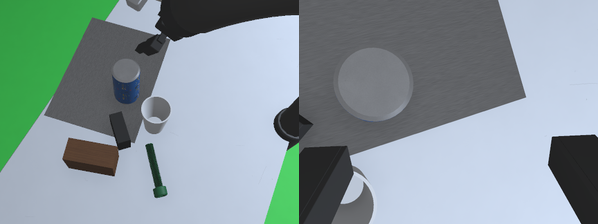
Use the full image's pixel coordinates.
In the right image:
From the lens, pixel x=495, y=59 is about 15.7 inches away.
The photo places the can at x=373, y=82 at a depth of 9.2 inches.
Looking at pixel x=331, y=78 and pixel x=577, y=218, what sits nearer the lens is pixel x=331, y=78.
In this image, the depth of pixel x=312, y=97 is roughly 13.0 inches.
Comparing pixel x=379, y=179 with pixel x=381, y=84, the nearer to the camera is pixel x=381, y=84.
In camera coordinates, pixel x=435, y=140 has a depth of 14.7 inches.
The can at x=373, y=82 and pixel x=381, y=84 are 0.3 inches apart.
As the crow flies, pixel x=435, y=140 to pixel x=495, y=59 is 5.6 inches.
